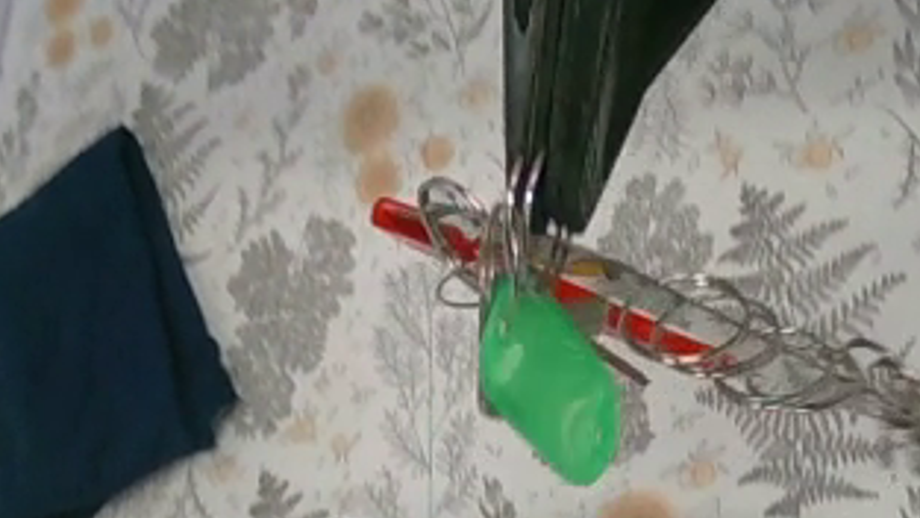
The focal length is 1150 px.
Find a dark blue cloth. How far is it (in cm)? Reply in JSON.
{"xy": [95, 363], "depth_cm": 66.8}
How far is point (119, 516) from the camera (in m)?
0.668
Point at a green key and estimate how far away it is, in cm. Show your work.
Pixel: (545, 378)
Edges: (508, 419), (587, 340)
Apparent size = √((587 − 508)² + (419 − 340)²) = 112 px
Actual size ≈ 1.8 cm
Distance from the camera = focal length × actual size ÷ apparent size = 1150 × 1.8 ÷ 112 = 18.5 cm
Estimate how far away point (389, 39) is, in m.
0.650
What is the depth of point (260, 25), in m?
0.699
